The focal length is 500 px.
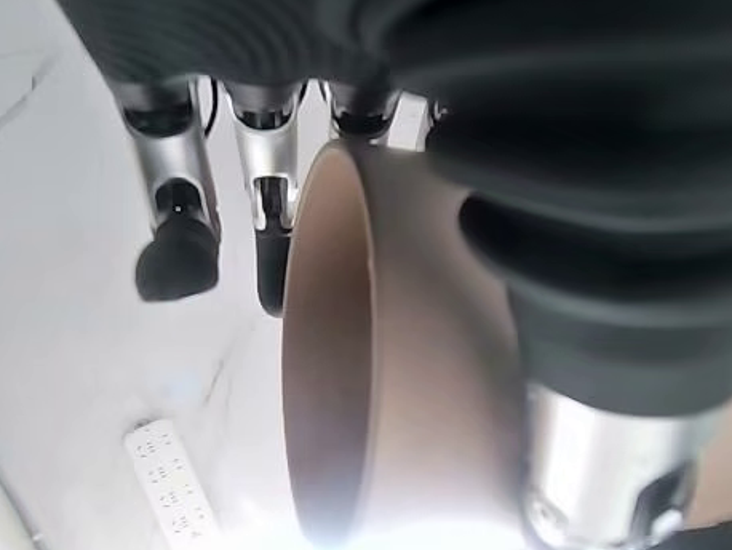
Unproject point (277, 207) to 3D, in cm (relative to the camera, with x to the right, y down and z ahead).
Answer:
(-2.7, -2.0, 14.9)

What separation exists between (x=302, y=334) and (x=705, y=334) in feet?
0.399

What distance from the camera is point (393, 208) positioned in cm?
9.7

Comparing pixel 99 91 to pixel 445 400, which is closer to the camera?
pixel 445 400

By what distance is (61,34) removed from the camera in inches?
29.72

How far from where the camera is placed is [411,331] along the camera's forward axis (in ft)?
0.294

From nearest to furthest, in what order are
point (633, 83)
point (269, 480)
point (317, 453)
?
1. point (633, 83)
2. point (317, 453)
3. point (269, 480)

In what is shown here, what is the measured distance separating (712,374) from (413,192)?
0.188 ft

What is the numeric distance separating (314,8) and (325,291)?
0.099 metres

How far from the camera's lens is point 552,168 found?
5.9 cm

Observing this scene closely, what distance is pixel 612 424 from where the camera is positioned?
0.239 ft

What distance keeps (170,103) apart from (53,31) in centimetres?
83.4

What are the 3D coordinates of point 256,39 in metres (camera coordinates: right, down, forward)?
(-0.017, -0.035, 0.078)

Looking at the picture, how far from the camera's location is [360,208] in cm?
13.4

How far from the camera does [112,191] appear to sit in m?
0.735

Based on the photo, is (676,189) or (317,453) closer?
(676,189)

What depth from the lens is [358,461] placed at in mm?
143

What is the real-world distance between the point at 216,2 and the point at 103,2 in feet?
0.062

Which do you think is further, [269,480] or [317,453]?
[269,480]

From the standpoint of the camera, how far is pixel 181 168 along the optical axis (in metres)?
0.116

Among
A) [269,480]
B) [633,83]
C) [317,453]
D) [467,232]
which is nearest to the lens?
[633,83]

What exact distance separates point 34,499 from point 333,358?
641 mm

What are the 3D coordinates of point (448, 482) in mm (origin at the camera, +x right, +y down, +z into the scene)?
(15, 39, 90)
